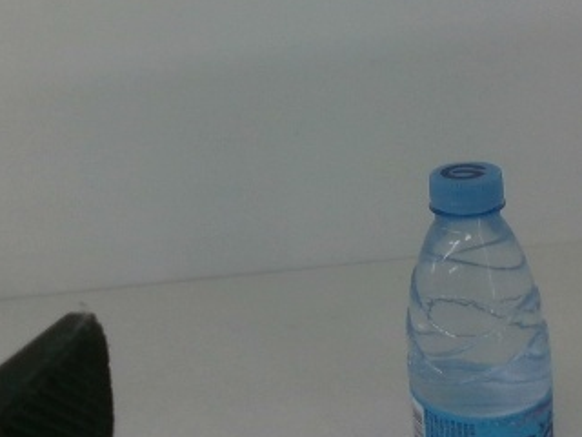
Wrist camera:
Q: does the tool need to go right to center on the bottle
Write 1 for yes and 0 for no.
A: 1
Q: Approach-axis distance from fingertips to the bottle, please. I need it in meters.
A: 0.206 meters
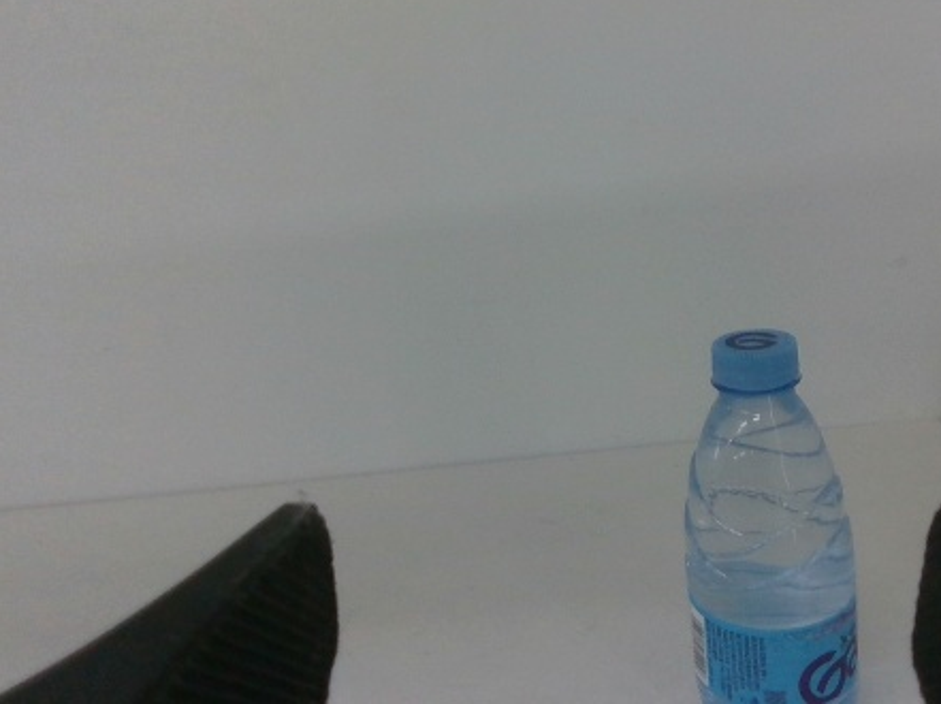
Q: does the tool need to go right to center on the bottle
Write 1 for yes and 0 for no.
A: 1
Q: Approach-axis distance from fingertips to the bottle, please. I need it in meters.
A: 0.206 meters
